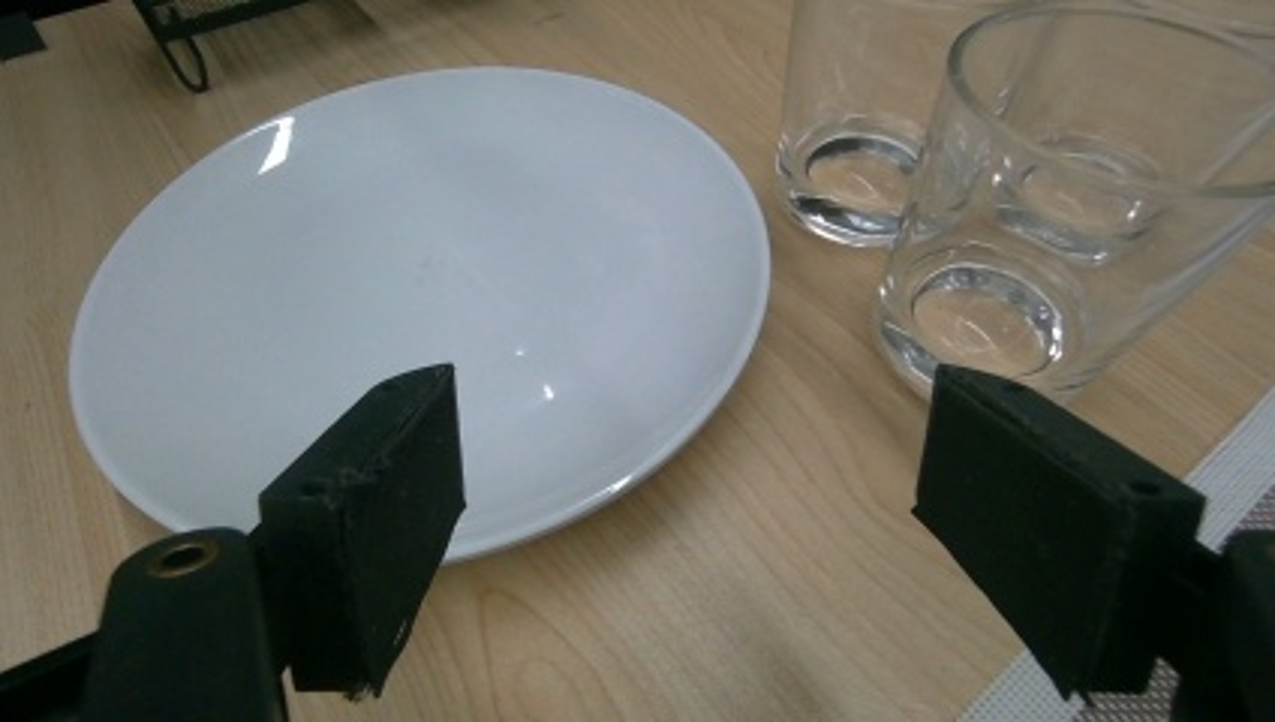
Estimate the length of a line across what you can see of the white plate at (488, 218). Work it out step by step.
Physical size ≈ 19.4 cm
Edge pixels: (101, 272), (752, 342)
Size in pixels = √((752 − 101)² + (342 − 272)²) = 655 px
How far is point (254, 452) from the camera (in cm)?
17.2
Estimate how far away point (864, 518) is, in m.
0.168
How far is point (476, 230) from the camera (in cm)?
23.3
